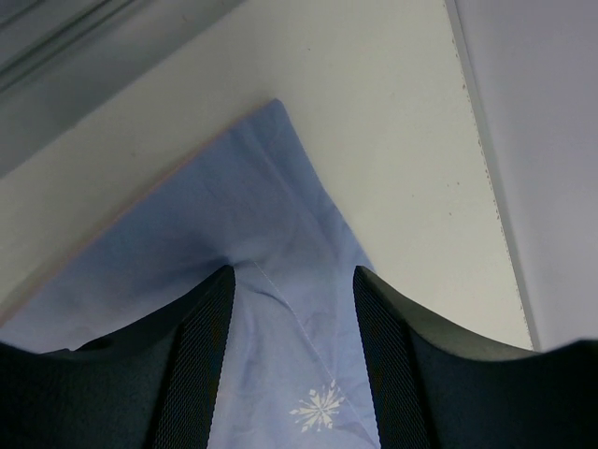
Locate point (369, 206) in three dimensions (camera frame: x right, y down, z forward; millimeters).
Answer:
(35, -10, 186)

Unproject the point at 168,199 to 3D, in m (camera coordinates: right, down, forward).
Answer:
(-0.048, -0.010, 0.134)

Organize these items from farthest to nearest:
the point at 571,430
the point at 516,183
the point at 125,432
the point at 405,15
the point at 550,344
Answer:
the point at 550,344
the point at 516,183
the point at 405,15
the point at 125,432
the point at 571,430

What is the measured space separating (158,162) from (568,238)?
256mm

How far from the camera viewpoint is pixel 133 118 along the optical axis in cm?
12.1

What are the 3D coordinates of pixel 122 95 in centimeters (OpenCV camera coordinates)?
(-5.7, -4.2, 11.8)

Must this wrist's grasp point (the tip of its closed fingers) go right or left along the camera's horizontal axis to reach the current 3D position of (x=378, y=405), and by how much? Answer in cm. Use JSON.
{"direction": "right", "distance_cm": 2.7}

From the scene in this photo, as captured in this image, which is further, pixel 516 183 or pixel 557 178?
pixel 516 183

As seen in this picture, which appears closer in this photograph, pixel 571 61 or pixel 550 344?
pixel 571 61

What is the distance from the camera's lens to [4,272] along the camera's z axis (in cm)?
11.5

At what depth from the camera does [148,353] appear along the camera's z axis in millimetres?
65

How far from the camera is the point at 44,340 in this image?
126mm

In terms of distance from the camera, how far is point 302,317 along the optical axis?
0.183m

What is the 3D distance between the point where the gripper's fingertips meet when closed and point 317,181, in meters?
0.043

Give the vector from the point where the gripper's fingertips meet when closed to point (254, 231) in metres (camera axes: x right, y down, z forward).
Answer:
(-0.016, -0.016, 0.006)

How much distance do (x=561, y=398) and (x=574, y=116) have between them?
0.192m

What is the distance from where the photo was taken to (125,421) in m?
0.062

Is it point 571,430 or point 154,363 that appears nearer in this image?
point 571,430

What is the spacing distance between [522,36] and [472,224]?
110mm

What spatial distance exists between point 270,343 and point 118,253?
3.28 inches

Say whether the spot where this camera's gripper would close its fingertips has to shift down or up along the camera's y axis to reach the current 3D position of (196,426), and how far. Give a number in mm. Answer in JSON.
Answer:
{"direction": "down", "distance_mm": 34}

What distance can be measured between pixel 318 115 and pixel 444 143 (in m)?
0.084

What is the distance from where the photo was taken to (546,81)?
0.177 meters

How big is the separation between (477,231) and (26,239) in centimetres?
24.1

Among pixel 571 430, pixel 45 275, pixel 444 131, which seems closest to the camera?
pixel 571 430

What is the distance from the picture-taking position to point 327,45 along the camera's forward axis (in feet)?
0.486

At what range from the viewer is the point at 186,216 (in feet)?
0.457
